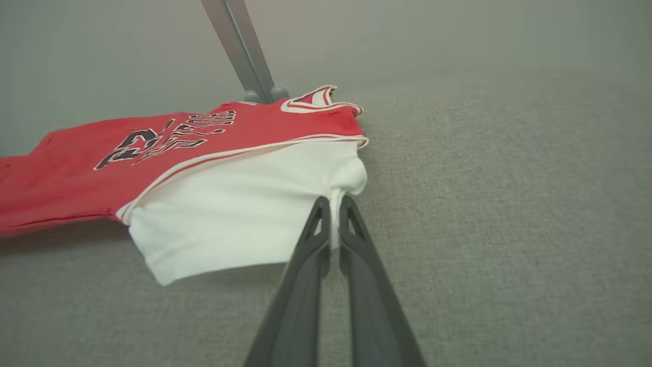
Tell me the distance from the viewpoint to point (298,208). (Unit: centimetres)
12.8 cm
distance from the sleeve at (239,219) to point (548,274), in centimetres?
17.7 cm
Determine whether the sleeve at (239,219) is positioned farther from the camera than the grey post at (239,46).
No
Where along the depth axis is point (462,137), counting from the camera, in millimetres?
217 mm
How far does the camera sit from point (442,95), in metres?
0.262 m
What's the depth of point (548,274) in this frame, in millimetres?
140 mm
